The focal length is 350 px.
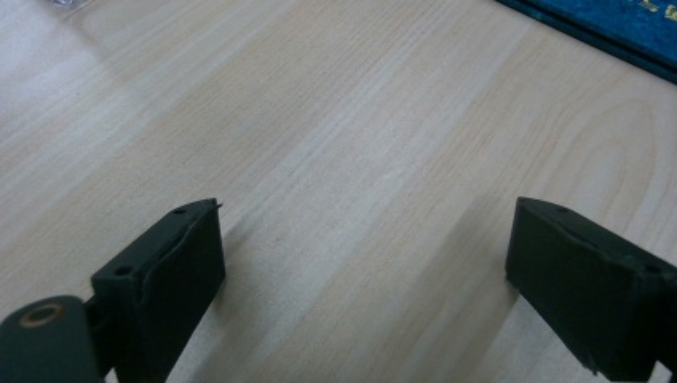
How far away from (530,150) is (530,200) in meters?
0.04

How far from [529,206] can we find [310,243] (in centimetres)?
6.2

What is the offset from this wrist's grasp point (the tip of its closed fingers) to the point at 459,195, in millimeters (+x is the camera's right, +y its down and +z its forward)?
(30, -6, 1)

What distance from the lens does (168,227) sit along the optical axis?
7.4 centimetres

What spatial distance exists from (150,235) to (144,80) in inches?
3.48

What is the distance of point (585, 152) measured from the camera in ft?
0.40

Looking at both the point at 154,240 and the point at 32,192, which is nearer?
the point at 154,240

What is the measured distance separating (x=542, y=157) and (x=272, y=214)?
9.5 centimetres

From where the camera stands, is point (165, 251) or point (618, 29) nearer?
point (165, 251)

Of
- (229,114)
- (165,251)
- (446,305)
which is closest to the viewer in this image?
(165,251)

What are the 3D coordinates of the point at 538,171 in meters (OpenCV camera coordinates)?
(0.068, -0.007, 0.118)

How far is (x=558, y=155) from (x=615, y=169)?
0.02m

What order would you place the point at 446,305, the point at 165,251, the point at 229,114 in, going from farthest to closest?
1. the point at 229,114
2. the point at 446,305
3. the point at 165,251

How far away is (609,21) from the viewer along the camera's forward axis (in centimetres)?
14.1

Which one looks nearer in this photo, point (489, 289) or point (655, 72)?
point (489, 289)

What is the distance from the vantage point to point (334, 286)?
103mm

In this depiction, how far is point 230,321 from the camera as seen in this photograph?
3.93 inches

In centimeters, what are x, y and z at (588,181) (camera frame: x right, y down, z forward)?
(8.5, -0.4, 11.6)

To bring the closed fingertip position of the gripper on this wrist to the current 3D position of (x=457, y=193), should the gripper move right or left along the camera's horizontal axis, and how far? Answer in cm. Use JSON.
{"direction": "right", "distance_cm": 3.0}

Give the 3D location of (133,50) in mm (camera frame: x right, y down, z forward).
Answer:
(-82, -57, 138)

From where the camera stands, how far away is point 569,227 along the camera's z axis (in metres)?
0.07

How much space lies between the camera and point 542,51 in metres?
0.14

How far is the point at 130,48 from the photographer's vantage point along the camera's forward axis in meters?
0.14

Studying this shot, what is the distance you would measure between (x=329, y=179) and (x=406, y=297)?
45 mm

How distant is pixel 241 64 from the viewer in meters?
0.14

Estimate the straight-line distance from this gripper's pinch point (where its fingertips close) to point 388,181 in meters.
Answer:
0.01

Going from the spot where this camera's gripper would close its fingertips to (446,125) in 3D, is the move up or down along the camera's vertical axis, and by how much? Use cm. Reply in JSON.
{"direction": "up", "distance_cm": 3.1}
